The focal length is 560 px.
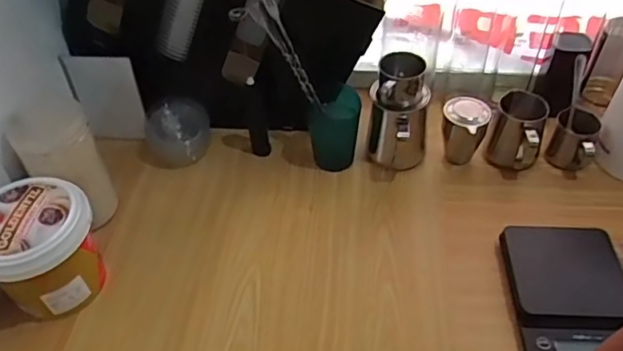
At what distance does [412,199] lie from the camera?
775mm

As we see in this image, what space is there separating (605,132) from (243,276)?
526mm

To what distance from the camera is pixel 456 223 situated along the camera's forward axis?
739mm

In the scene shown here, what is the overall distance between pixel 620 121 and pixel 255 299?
534 mm

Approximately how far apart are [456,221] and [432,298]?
12.2 centimetres

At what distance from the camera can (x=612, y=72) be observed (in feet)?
2.825

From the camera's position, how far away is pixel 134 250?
0.725 m

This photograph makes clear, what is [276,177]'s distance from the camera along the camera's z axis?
0.820 meters

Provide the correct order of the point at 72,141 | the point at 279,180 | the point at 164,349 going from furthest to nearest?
the point at 279,180 > the point at 72,141 > the point at 164,349

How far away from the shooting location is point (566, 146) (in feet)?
2.561

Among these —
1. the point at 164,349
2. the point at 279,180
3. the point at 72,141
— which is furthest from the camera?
the point at 279,180

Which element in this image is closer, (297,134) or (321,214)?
(321,214)

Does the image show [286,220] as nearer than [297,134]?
Yes

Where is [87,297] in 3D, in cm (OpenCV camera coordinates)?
(-26.6, 14.5, 66.4)

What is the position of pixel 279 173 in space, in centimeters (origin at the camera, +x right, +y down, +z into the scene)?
(-4.7, -0.3, 82.7)

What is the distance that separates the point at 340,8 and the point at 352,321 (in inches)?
15.59

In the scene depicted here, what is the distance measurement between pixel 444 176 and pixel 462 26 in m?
0.245

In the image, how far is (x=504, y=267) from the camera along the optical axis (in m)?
0.695

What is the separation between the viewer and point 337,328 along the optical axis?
642mm

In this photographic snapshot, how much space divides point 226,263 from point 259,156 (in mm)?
193

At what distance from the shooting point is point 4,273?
1.887ft

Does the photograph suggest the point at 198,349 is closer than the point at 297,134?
Yes

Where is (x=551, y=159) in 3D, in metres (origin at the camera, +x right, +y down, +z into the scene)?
(0.350, -0.023, 0.816)
